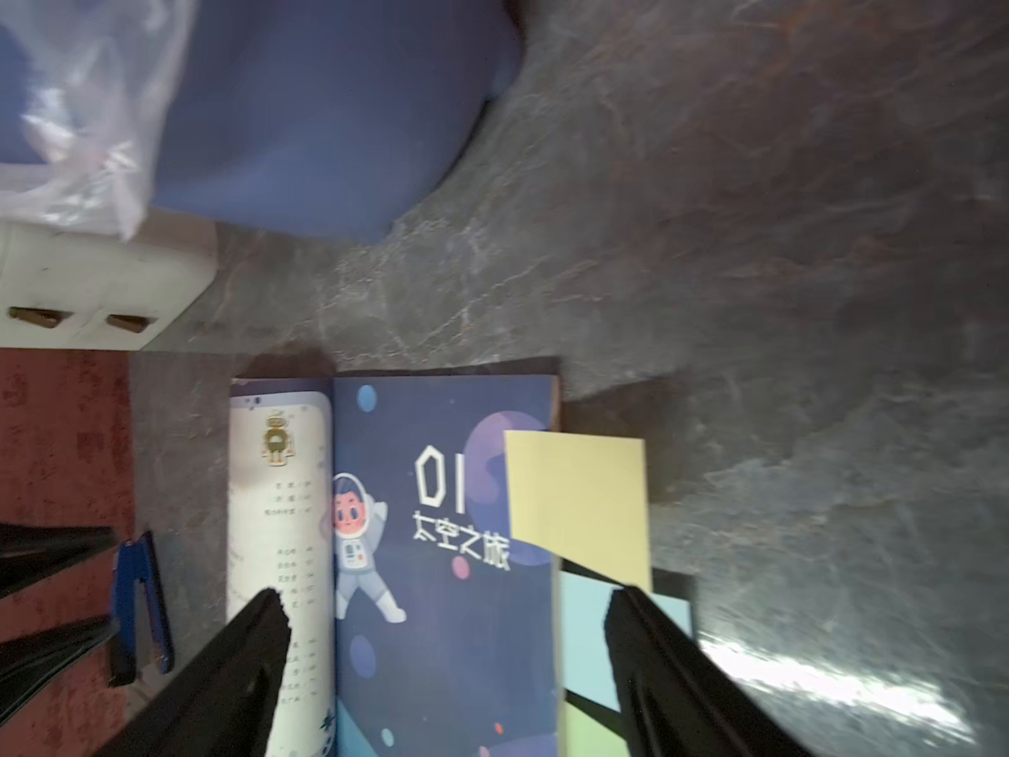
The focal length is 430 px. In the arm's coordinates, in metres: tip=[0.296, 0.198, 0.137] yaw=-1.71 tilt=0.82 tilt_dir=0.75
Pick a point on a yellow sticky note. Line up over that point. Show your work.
Yellow sticky note: at (577, 479)
Going straight down, the gripper lands at: (606, 507)
Offset right in the picture: about -0.013 m
Offset up in the picture: about 0.008 m
Picture right, in the arm's axes = (cos(yaw), sin(yaw)) = (cos(-1.71), sin(-1.71)) = (-0.139, -0.990)
Picture up, in the arm's axes = (-sin(yaw), cos(yaw)) = (0.990, -0.139)
Move = offset right * picture right + offset up * picture up = -0.013 * (-0.139, -0.990) + 0.008 * (0.990, -0.139) = (0.010, 0.012) m
Goal = tip + move = (0.296, 0.198) + (0.010, 0.012) = (0.306, 0.210) m
Distance to move = sqrt(0.010^2 + 0.012^2) = 0.016 m
Lined up to begin with (within 0.02 m)? 0.016 < 0.02, so yes
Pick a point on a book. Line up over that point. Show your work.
Book: at (367, 487)
Going straight down, the gripper lands at: (606, 507)
Offset right in the picture: about -0.169 m
Offset up in the picture: about -0.021 m (as if seen from straight overhead; perspective puts the point's pixel above the landing spot)
Picture right, in the arm's axes = (cos(yaw), sin(yaw)) = (cos(-1.71), sin(-1.71)) = (-0.139, -0.990)
Picture up, in the arm's axes = (-sin(yaw), cos(yaw)) = (0.990, -0.139)
Move = offset right * picture right + offset up * picture up = -0.169 * (-0.139, -0.990) + (-0.021) * (0.990, -0.139) = (0.003, 0.170) m
Goal = tip + move = (0.296, 0.198) + (0.003, 0.170) = (0.299, 0.368) m
Distance to move = sqrt(0.003^2 + 0.170^2) = 0.170 m
Lined up to begin with (within 0.02 m)? 0.170 >= 0.02, so no
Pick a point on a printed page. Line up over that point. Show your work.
Printed page: at (279, 455)
Going straight down, the gripper lands at: (606, 507)
Offset right in the picture: about -0.225 m
Offset up in the picture: about -0.002 m
Picture right, in the arm's axes = (cos(yaw), sin(yaw)) = (cos(-1.71), sin(-1.71)) = (-0.139, -0.990)
Picture up, in the arm's axes = (-sin(yaw), cos(yaw)) = (0.990, -0.139)
Move = offset right * picture right + offset up * picture up = -0.225 * (-0.139, -0.990) + (-0.002) * (0.990, -0.139) = (0.029, 0.223) m
Goal = tip + move = (0.296, 0.198) + (0.029, 0.223) = (0.325, 0.421) m
Distance to move = sqrt(0.029^2 + 0.223^2) = 0.225 m
Lined up to begin with (within 0.02 m)? 0.225 >= 0.02, so no
